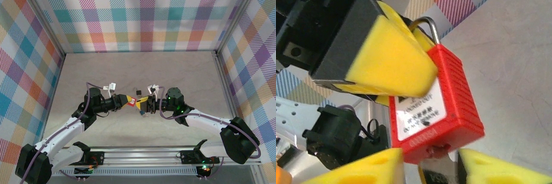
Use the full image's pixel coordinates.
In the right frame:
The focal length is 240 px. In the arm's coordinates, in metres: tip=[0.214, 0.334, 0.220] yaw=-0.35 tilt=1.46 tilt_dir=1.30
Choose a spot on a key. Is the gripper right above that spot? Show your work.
Key: pixel (444, 181)
Where the gripper would land: (437, 166)
Gap right in the image ≈ 0.001 m
Gap up in the image ≈ -0.005 m
Image right, in the arm's axes = (cos(yaw), sin(yaw)) = (cos(-0.35), sin(-0.35)) = (0.939, -0.343)
Image up, in the arm's axes = (-sin(yaw), cos(yaw)) = (0.343, 0.939)
Move = gap right × image right + gap up × image up = 0.001 × (0.939, -0.343) + (-0.005) × (0.343, 0.939) = (-0.001, -0.005) m
Goal = tip + move = (0.214, 0.334) + (-0.001, -0.005) = (0.213, 0.329) m
Distance to move = √((-0.001)² + (-0.005)²) = 0.005 m
Lined up (within 0.02 m)? 0.005 < 0.02, so yes
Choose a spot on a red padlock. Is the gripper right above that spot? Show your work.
Red padlock: pixel (439, 92)
Where the gripper would land: (437, 166)
Gap right in the image ≈ 0.014 m
Gap up in the image ≈ 0.021 m
Image right, in the arm's axes = (cos(yaw), sin(yaw)) = (cos(-0.35), sin(-0.35)) = (0.939, -0.343)
Image up, in the arm's axes = (-sin(yaw), cos(yaw)) = (0.343, 0.939)
Move = gap right × image right + gap up × image up = 0.014 × (0.939, -0.343) + 0.021 × (0.343, 0.939) = (0.020, 0.015) m
Goal = tip + move = (0.214, 0.334) + (0.020, 0.015) = (0.234, 0.349) m
Distance to move = √(0.020² + 0.015²) = 0.025 m
Lined up (within 0.02 m)? 0.025 ≥ 0.02, so no
